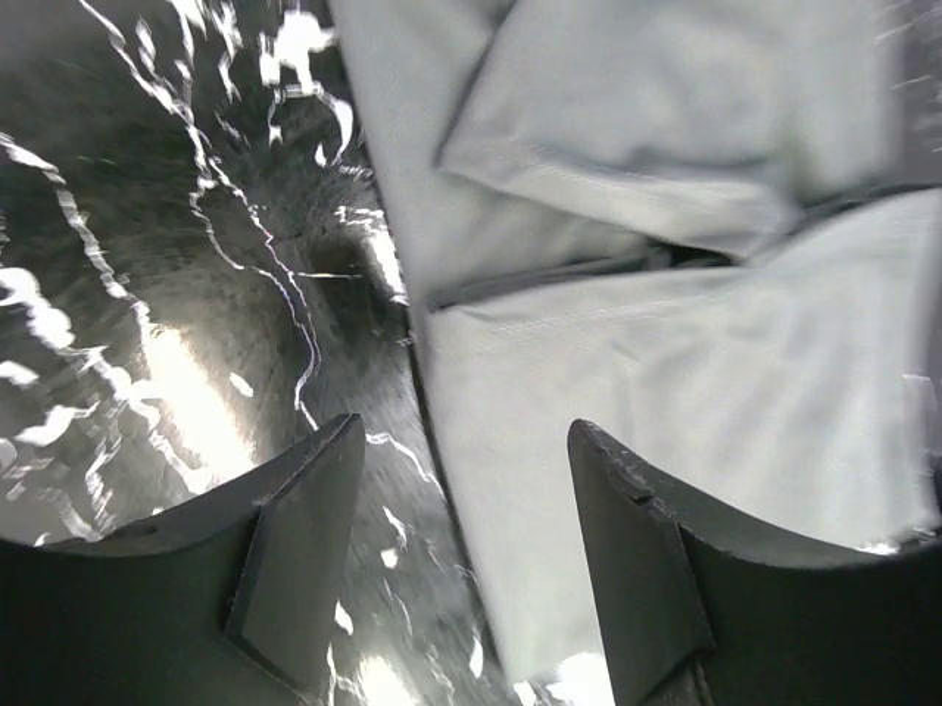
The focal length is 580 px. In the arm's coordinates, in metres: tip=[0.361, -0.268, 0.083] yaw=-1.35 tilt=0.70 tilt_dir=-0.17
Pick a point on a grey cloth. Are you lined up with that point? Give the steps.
Grey cloth: at (577, 124)
Spot straight below the gripper: (404, 363)
Gap right in the image ~ 0.067 m
Gap up in the image ~ 0.092 m
Image right, in the arm's axes = (cos(yaw), sin(yaw)) = (cos(-1.35), sin(-1.35)) = (0.219, -0.976)
Image up, in the arm's axes = (-sin(yaw), cos(yaw)) = (0.976, 0.219)
Move = gap right * image right + gap up * image up = 0.067 * (0.219, -0.976) + 0.092 * (0.976, 0.219) = (0.104, -0.045) m
New position = tip + move = (0.361, -0.268) + (0.104, -0.045) = (0.465, -0.313) m
Distance to move = sqrt(0.104**2 + (-0.045)**2) = 0.113 m
Lined up (within 0.02 m)? 0.113 >= 0.02, so no
